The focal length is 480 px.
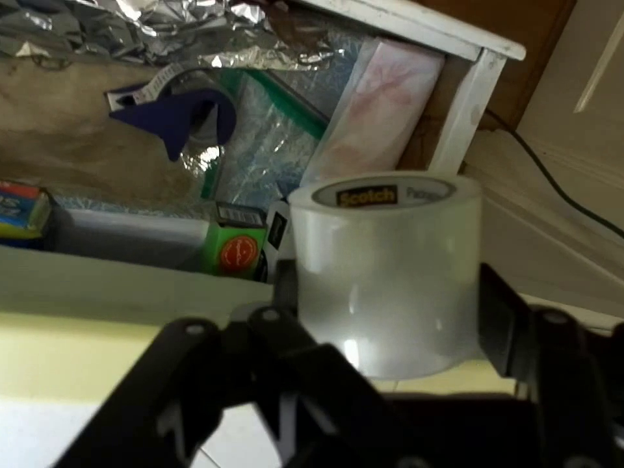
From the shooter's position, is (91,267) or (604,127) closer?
(91,267)

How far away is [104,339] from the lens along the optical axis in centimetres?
25.3

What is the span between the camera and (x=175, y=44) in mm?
362

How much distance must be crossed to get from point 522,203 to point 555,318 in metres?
1.053

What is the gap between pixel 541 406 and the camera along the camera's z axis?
0.279 ft

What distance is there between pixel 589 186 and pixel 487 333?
1047 millimetres

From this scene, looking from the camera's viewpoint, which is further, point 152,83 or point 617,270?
point 617,270

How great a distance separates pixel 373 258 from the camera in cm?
13.7

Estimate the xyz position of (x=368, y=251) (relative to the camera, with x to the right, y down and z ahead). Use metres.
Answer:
(0.016, 0.005, 0.136)

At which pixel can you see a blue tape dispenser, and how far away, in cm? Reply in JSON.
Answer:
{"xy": [191, 117], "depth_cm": 35.7}

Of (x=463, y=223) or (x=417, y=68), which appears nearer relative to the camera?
(x=463, y=223)

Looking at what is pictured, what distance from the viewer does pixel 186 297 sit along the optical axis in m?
0.318

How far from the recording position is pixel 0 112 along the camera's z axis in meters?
0.365

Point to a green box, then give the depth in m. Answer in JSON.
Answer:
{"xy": [236, 240], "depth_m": 0.417}

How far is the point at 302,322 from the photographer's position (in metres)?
0.154

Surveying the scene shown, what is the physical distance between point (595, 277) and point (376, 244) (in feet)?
2.749

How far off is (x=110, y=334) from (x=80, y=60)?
228 mm

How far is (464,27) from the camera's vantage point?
349mm

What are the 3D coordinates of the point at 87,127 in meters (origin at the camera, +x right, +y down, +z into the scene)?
(-0.184, -0.087, 0.384)
